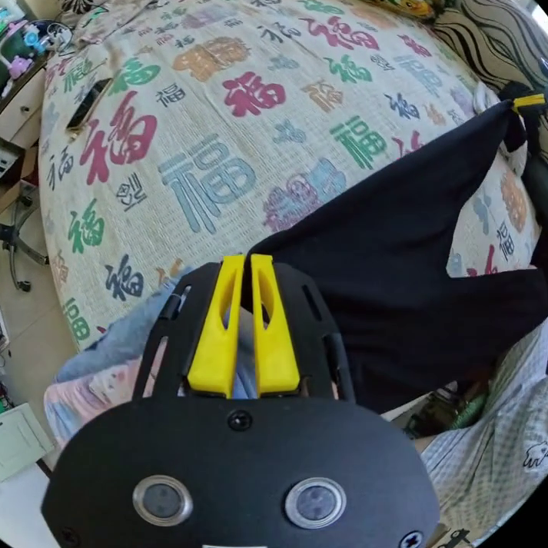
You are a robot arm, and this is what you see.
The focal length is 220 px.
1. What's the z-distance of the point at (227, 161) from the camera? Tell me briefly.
Looks like 12 in.
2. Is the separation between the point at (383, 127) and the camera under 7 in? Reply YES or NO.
NO
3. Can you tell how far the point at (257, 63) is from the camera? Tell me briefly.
13 in or so.
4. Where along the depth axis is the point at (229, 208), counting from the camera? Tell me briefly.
Maybe 12 in.
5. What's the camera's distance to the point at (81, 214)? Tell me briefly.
Approximately 12 in.
